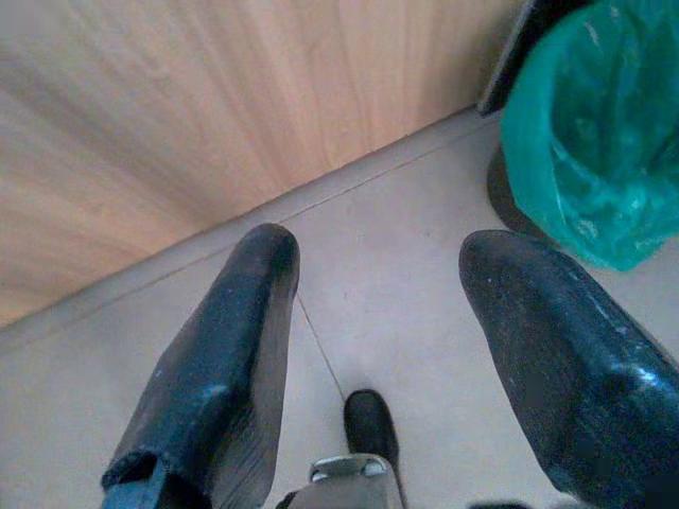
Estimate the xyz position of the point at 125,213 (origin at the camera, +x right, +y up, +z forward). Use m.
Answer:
(-0.272, 0.046, 0.539)

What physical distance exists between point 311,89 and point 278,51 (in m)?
0.07

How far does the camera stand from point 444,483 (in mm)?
595

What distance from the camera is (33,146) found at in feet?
1.25

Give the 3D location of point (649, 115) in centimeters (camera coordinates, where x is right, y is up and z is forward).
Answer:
(37.4, 16.2, 50.3)

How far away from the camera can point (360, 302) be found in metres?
0.67

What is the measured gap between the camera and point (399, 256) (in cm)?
68.1

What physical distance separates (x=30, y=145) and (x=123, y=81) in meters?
0.11

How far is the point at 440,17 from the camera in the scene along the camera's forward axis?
0.44m

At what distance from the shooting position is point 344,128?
22.20 inches

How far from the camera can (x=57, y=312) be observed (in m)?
0.69

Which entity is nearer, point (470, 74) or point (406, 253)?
point (470, 74)

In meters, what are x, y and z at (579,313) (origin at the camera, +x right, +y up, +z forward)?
(0.035, -0.009, 0.061)

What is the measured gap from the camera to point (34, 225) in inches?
19.25

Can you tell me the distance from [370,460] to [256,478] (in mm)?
331

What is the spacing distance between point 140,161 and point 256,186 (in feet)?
0.59

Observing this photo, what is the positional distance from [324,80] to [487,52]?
232mm

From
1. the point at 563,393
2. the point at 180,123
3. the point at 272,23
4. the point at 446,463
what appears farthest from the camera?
the point at 446,463

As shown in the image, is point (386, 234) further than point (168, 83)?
Yes

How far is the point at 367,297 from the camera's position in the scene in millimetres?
674

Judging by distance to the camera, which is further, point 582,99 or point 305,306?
point 305,306

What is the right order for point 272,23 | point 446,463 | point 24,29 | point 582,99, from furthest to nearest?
point 446,463 > point 582,99 > point 272,23 > point 24,29

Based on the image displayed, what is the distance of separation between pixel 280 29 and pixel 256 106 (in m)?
0.10
